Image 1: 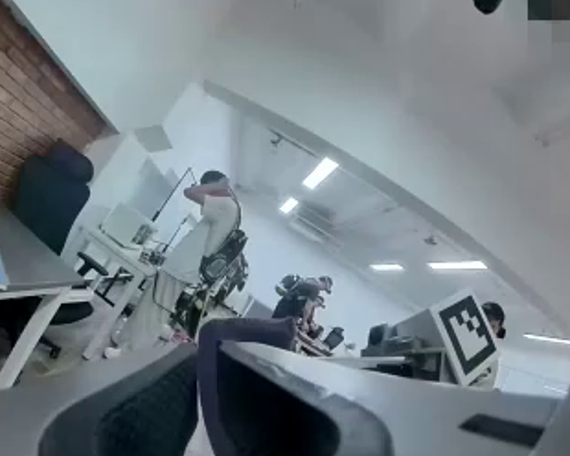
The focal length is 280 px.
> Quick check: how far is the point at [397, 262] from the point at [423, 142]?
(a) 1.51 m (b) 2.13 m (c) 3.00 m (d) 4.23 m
d
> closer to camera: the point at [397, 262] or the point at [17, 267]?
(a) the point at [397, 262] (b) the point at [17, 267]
b
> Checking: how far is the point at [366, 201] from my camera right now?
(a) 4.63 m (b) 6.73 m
a
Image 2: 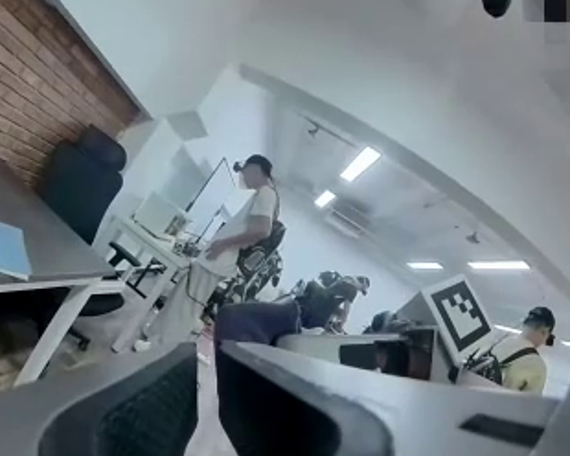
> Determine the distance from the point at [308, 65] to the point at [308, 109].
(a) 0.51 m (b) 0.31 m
b
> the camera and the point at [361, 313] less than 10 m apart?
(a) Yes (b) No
a
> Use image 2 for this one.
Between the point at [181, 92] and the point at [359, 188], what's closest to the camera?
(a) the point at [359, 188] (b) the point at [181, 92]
b
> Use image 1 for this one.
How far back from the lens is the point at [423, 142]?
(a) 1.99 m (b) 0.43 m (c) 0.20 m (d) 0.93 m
a
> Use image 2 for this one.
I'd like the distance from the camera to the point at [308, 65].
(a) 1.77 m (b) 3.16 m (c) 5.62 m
a
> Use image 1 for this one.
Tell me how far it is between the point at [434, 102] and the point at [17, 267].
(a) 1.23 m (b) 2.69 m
b
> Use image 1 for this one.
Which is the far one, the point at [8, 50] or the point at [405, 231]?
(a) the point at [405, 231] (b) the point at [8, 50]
a
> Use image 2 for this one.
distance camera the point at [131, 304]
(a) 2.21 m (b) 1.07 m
a
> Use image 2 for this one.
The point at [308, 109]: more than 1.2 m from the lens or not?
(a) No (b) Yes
b
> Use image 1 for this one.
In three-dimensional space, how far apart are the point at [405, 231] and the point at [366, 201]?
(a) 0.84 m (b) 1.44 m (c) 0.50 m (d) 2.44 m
a
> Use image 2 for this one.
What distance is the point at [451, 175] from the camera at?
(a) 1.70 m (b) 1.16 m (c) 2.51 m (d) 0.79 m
a
